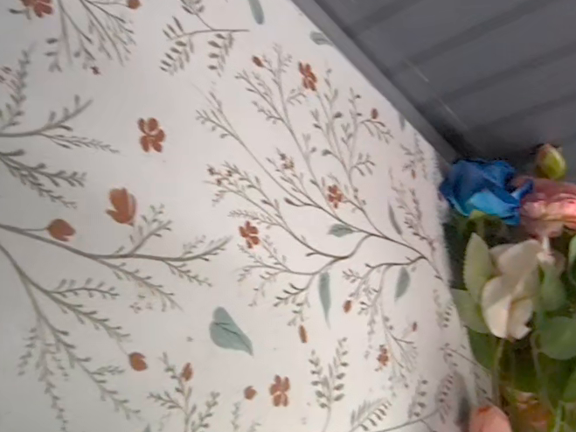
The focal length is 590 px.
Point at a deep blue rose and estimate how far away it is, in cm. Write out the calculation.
Position in the image: (480, 188)
Endpoints: (443, 181), (523, 195)
Span in the image = √((523 − 443)² + (195 − 181)²) = 81 px
Physical span ≈ 6.4 cm
Depth = focal length × physical span / span in the image = 590 × 6.4 / 81 = 46.6 cm
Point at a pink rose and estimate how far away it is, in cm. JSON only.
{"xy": [561, 206], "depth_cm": 48.4}
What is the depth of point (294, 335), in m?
0.34
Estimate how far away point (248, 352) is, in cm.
30.7
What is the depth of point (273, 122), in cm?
35.4
